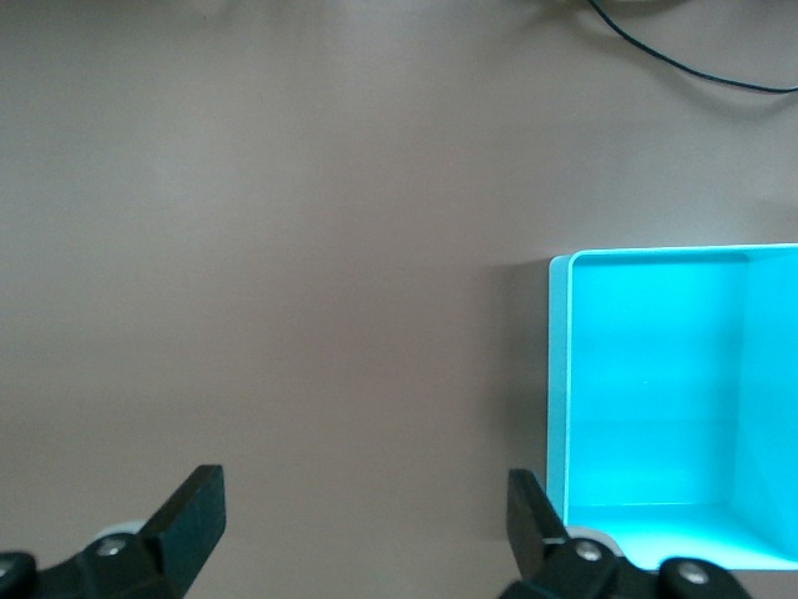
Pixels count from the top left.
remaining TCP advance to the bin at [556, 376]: 33.5 centimeters
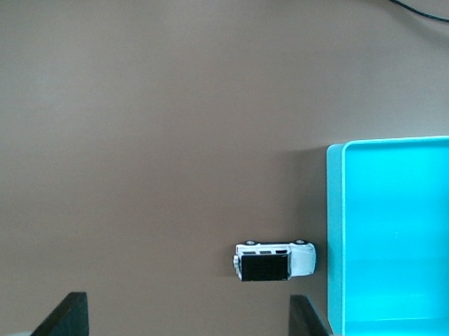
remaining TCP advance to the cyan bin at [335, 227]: 33.1 centimeters
